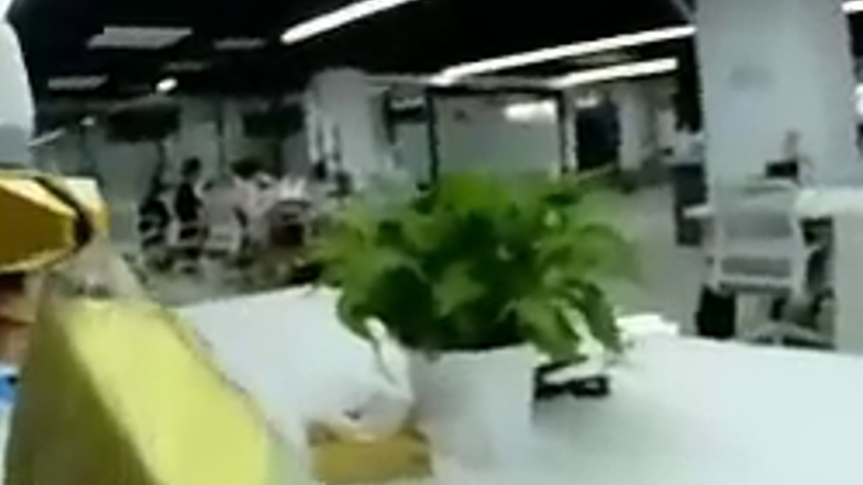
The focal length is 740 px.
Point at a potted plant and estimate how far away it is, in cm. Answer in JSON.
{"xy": [486, 271], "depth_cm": 75.3}
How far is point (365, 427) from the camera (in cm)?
74.3
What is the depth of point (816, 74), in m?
5.03
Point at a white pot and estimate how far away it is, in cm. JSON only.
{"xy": [473, 393], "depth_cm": 76.7}
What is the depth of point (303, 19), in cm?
583.1
